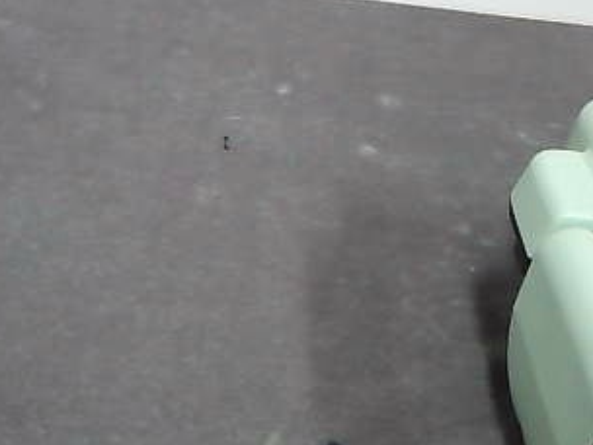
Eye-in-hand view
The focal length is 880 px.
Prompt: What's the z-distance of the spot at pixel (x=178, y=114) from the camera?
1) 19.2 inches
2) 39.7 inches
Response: 1

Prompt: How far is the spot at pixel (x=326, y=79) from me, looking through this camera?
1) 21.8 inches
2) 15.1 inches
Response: 1

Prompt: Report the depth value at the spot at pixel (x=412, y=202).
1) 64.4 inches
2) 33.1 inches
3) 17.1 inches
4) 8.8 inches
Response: 3

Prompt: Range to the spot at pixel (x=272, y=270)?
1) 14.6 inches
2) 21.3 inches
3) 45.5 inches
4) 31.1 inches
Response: 1

